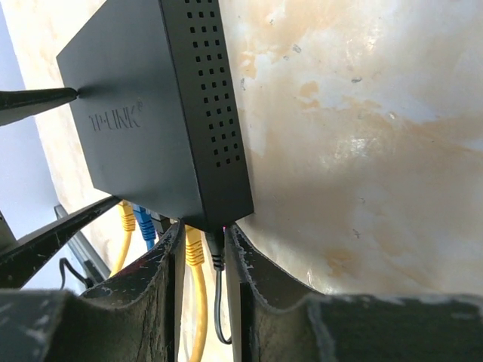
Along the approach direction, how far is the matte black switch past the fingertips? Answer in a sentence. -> For the fingertips to be even with the matte black switch, the arm must advance 3.9 centimetres.
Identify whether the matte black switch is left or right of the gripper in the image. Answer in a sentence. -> Relative to the gripper, the matte black switch is on the left.
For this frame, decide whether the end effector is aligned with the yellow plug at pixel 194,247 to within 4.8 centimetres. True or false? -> true
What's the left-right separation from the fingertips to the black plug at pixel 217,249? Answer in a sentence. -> The left-right offset of the black plug at pixel 217,249 with respect to the end effector is 0.5 centimetres right.
